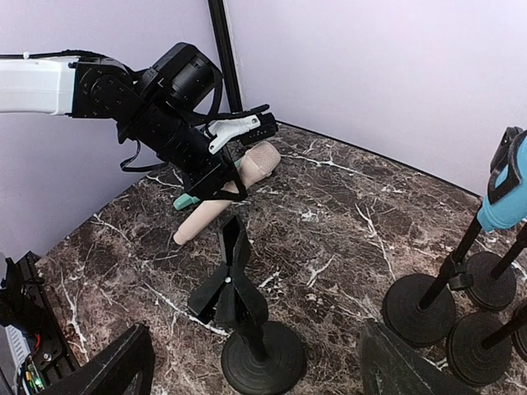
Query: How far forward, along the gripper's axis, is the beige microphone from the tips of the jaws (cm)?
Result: ~32.0 centimetres
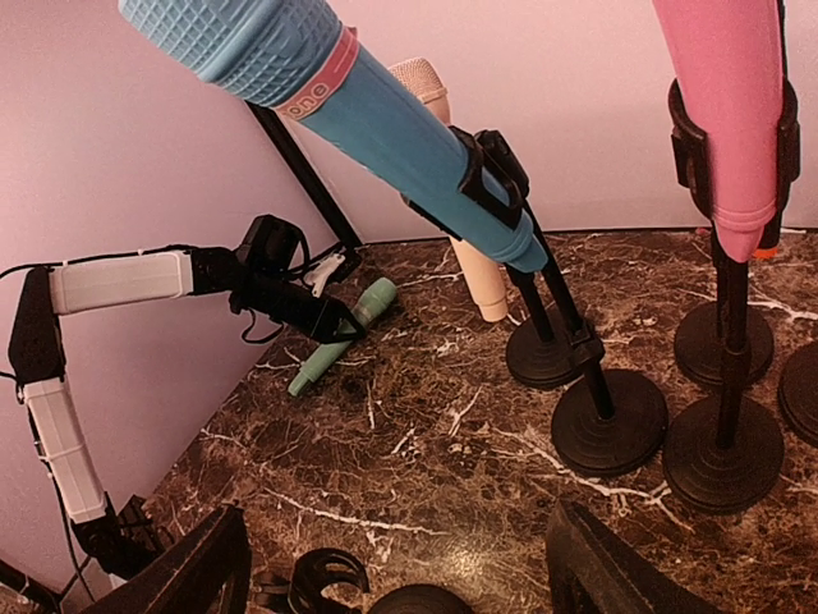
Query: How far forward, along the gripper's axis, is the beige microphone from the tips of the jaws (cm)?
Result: ~26.6 centimetres
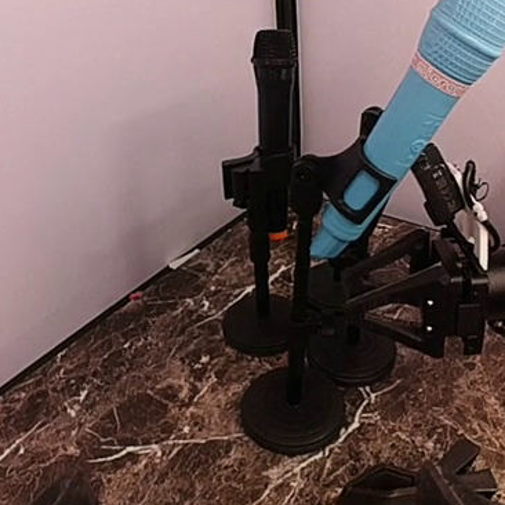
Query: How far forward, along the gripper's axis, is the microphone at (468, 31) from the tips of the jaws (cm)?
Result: ~16.9 centimetres
